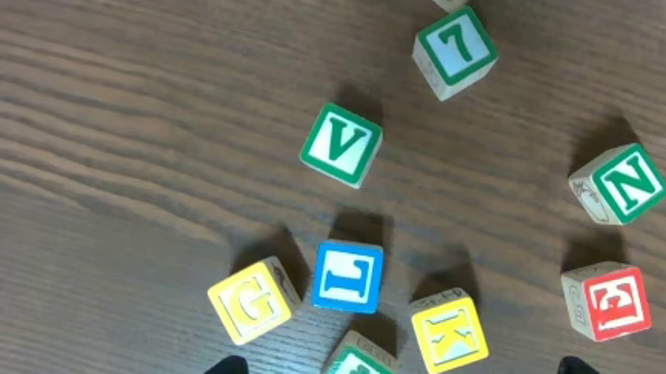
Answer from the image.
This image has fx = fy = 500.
I'd like to know the width of the green-faced cube at [617, 185].
3.8 centimeters
The block at [457, 57] is how far from the green-faced cube at [617, 185]?
9.7 centimeters
Looking at this photo, what's the depth of the green-faced cube at [617, 185]?
23.7 centimeters
Give me the range from the camera to the yellow-faced cube at [256, 299].
23.1 centimeters
